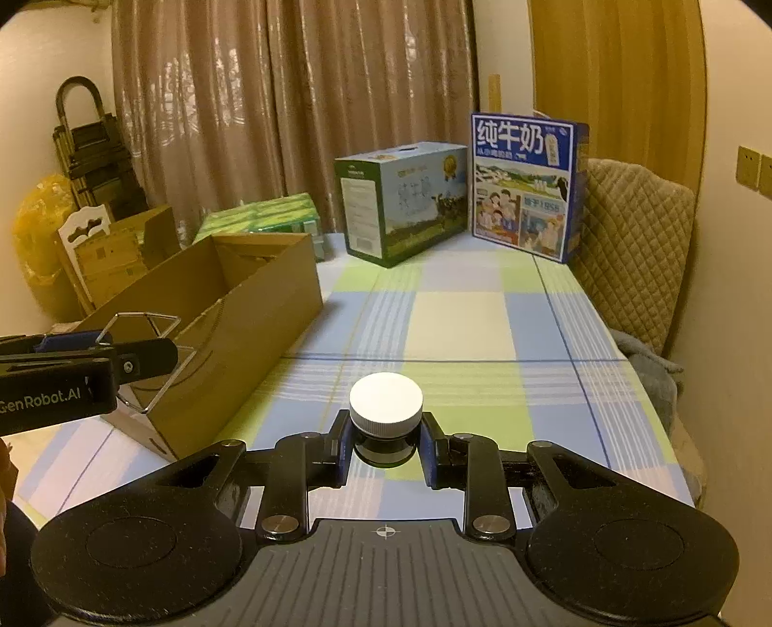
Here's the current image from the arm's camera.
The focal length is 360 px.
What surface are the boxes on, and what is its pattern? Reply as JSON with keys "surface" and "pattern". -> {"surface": "cloth-covered table", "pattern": "plaid"}
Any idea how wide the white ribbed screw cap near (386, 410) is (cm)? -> 2.6
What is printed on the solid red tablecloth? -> The tablecloth isn't red; it's a multicoloured plaid.
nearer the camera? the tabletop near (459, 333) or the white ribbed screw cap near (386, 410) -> white ribbed screw cap
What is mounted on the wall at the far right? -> Wall sockets or switches
